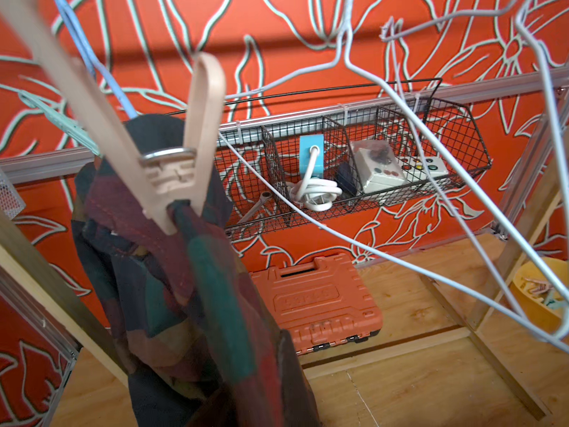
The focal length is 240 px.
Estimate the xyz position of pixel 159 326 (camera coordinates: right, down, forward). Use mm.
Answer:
(-127, 107, 241)

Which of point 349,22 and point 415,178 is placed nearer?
point 349,22

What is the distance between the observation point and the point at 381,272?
2.118ft

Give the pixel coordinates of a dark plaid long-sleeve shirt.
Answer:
[169, 296]

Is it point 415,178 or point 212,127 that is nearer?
point 212,127

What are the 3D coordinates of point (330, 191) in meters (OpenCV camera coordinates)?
(0.055, -0.025, 0.293)

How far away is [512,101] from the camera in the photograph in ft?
1.826

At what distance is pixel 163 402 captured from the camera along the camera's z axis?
318 mm

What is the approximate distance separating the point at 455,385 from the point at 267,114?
1.824ft

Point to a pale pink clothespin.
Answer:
(189, 155)

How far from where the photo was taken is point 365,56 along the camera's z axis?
16.32 inches

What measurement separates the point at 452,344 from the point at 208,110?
0.618 meters

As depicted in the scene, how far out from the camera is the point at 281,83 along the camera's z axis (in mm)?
399

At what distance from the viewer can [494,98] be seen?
0.537 m

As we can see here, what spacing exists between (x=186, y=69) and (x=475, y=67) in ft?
1.803

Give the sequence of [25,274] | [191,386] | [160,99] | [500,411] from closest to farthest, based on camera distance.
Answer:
[25,274], [191,386], [160,99], [500,411]

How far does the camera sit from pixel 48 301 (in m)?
0.222

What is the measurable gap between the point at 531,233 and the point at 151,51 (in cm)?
60.1

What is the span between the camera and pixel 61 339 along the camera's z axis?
509 mm
